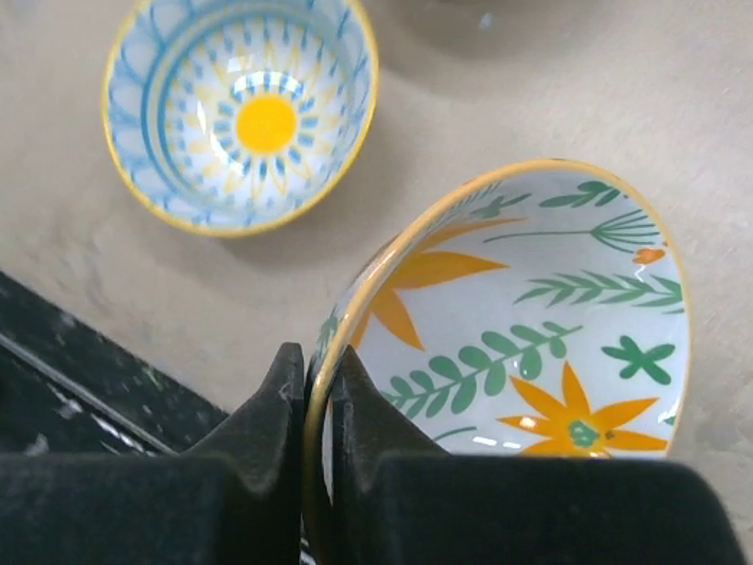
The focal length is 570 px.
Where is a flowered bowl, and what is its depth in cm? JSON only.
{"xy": [239, 94], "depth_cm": 28.1}
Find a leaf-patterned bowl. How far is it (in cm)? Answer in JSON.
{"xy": [519, 322], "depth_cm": 16.7}
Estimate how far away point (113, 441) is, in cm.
29.2
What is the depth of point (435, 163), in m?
0.272
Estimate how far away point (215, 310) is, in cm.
28.8
